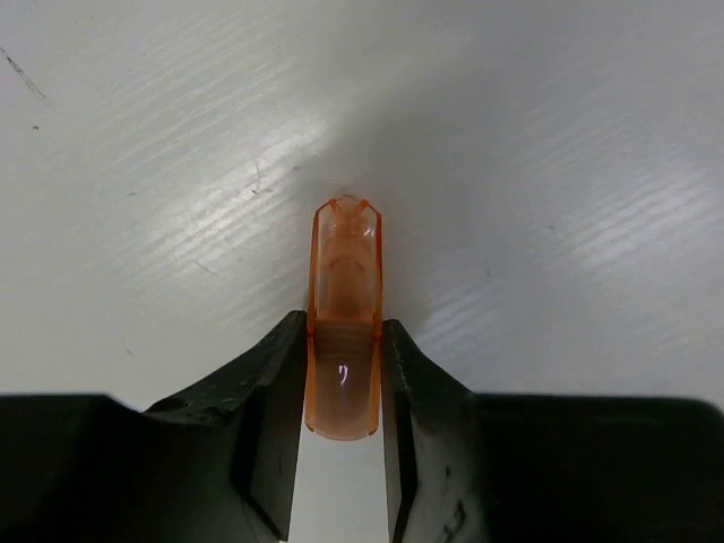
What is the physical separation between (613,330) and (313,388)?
0.107 m

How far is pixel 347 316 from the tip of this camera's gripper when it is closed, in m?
0.009

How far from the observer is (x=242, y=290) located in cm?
15.4

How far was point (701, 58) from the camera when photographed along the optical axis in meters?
0.127

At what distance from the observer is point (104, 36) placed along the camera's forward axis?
0.128m

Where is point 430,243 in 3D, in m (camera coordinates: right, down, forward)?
(0.023, -0.011, 0.147)

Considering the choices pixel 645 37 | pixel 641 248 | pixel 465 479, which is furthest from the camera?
pixel 641 248

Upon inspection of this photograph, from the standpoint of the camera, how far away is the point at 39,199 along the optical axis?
14.4 centimetres

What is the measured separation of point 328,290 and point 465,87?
2.90 inches

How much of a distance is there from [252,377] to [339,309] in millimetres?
54

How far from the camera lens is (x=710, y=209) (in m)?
0.142

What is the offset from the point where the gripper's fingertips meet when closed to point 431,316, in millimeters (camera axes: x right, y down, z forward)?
(30, -2, 6)

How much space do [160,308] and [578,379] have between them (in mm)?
154

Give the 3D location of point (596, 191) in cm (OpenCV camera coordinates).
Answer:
(7.5, -2.7, 14.1)

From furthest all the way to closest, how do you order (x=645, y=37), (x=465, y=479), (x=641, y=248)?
(x=641, y=248), (x=645, y=37), (x=465, y=479)

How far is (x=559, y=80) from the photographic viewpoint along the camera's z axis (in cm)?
13.0

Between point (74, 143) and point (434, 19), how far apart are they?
0.116 meters

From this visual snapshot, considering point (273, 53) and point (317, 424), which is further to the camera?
point (317, 424)

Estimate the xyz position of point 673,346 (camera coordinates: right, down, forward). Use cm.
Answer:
(11.3, 2.6, 15.9)

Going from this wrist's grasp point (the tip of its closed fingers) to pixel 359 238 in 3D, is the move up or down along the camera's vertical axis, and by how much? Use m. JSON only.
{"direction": "up", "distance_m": 0.028}

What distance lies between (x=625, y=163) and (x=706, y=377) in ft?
0.294

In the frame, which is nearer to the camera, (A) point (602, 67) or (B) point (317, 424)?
(A) point (602, 67)

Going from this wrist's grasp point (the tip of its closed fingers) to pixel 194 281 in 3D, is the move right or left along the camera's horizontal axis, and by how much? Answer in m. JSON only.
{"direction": "left", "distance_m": 0.052}

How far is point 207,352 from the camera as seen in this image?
16.2 centimetres

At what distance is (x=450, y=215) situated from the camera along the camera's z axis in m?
0.144

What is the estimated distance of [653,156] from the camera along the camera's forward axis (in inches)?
5.38

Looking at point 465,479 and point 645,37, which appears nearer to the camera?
point 465,479
